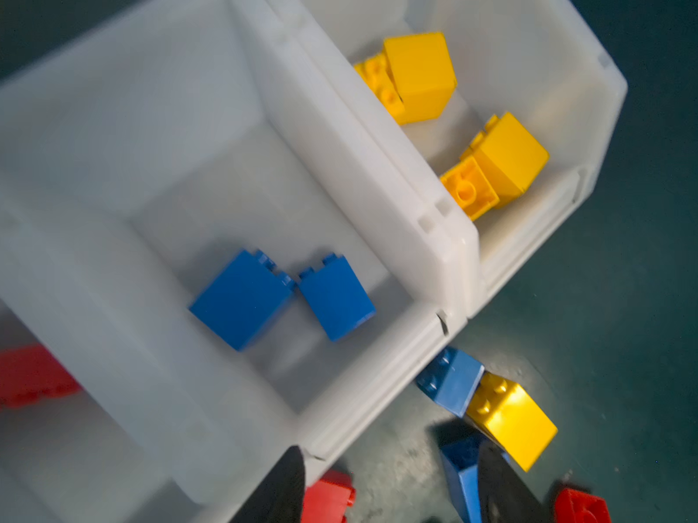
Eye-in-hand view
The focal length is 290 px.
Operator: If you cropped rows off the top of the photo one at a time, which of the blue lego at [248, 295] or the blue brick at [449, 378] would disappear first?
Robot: The blue lego
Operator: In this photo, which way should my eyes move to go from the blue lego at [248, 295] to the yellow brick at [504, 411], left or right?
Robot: Right
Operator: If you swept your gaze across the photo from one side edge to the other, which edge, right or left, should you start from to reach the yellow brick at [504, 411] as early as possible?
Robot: Right
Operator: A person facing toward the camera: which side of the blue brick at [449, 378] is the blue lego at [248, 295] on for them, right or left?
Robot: Right
